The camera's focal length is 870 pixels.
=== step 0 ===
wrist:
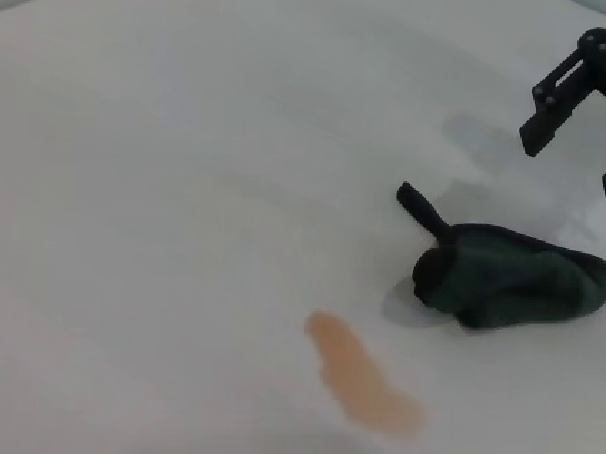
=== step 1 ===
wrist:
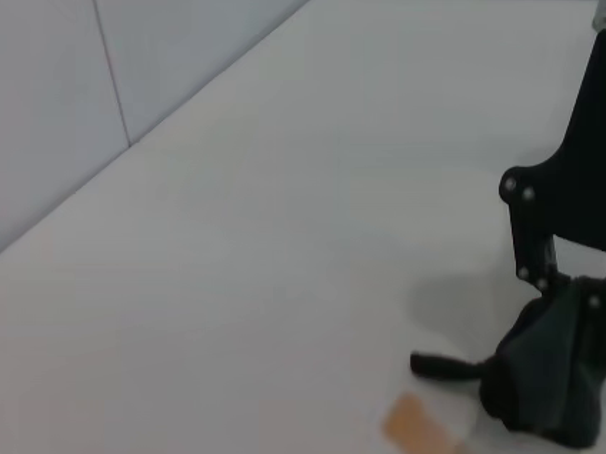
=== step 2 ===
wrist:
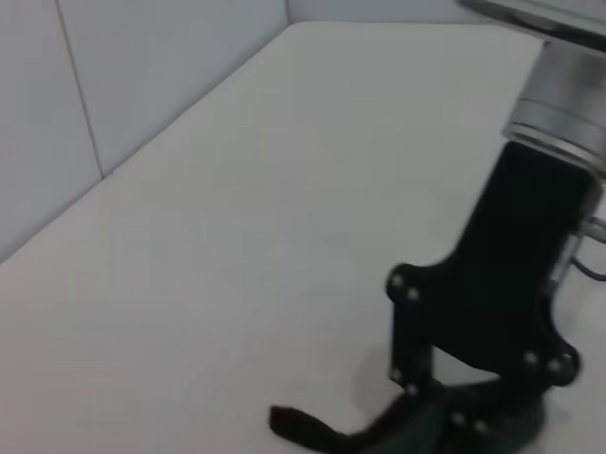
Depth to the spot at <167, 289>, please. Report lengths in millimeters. 554 millimeters
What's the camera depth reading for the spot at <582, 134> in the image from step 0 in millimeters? 671 millimeters
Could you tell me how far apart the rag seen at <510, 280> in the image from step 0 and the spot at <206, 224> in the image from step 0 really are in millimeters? 161 millimeters
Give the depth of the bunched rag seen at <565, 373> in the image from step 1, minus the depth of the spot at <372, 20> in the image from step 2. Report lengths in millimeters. -571 millimeters
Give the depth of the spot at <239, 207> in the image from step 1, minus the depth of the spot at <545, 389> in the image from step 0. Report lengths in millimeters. 181 millimeters
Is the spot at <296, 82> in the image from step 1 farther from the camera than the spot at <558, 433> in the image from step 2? yes
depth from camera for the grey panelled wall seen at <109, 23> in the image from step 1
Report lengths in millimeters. 663 millimeters
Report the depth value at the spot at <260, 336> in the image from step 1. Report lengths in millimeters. 492 millimeters
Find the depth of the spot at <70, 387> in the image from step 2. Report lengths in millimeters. 483 millimeters
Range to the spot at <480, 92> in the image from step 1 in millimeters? 738 millimeters
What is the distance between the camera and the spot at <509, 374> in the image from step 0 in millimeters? 434 millimeters
